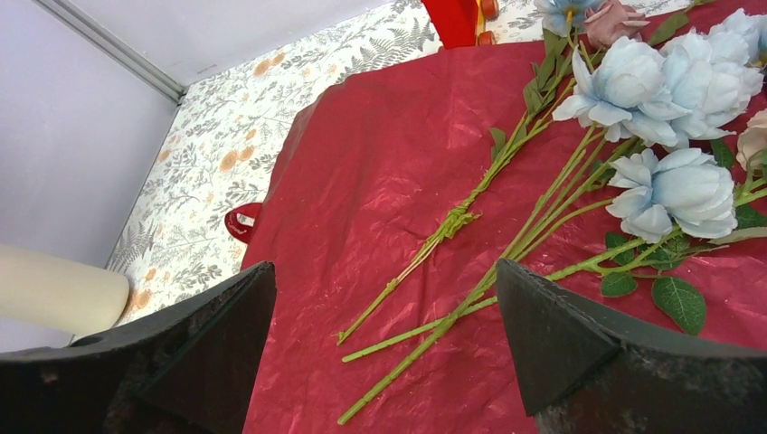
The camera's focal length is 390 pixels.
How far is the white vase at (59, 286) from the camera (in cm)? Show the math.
Real size ≈ 9.1 cm
Edges: (50, 326), (66, 260)
Size in the image = √((66 − 50)² + (326 − 260)²) = 68 px
Distance from the camera = focal length × real size / size in the image = 390 × 9.1 / 68 = 52.2 cm
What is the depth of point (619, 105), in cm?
23.6
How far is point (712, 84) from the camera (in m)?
0.222
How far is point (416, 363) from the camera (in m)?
0.325
